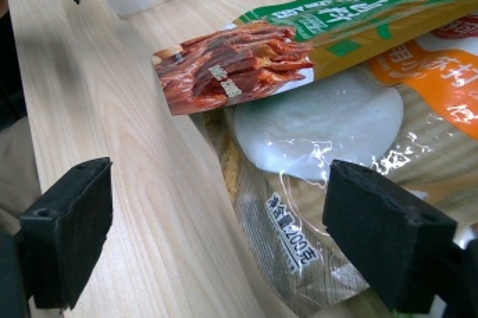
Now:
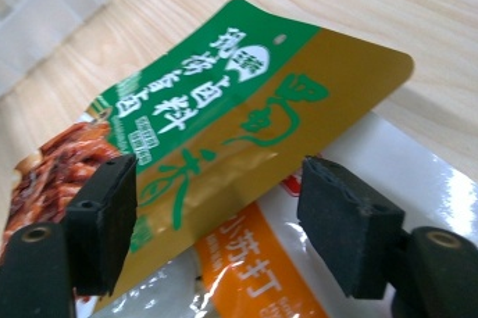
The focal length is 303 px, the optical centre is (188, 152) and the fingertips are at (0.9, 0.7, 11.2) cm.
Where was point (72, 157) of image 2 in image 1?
[238, 35]
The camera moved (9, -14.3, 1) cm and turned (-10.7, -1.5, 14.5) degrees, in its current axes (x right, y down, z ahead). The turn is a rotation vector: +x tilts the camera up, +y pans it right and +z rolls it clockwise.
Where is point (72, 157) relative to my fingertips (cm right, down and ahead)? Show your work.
In image 1: (238, 35)
Lens distortion: small
Without the rotation = (238, 35) rotated by (10.7, 1.5, -14.5) degrees = (210, -47)
Parallax in y = -47 - 157 = -204 px
Pixels from centre = -47 - 152 = -199 px
Depth = (focal length * move down - pixels from centre * move ahead) / parallax = (303 * (-14.3) - (-199) * 1) / (-204) = (-4332.9 - (-199)) / (-204) = -4133.9 / (-204) = 20.3 cm
Right of the camera = (x - centre x) * depth / focal length = (72 - 188) * 20.3 / 303 = -7.8 cm
Down from the camera = (y - centre y) * depth / focal length = (157 - 152) * 20.3 / 303 = 0.3 cm
Offset = (right, down, depth) - fingertips = (-7.8, 0.3, 20.3) - (0.9, 0.7, 11.2) = (-8.7, -0.4, 9.1) cm
Between the fingers? no
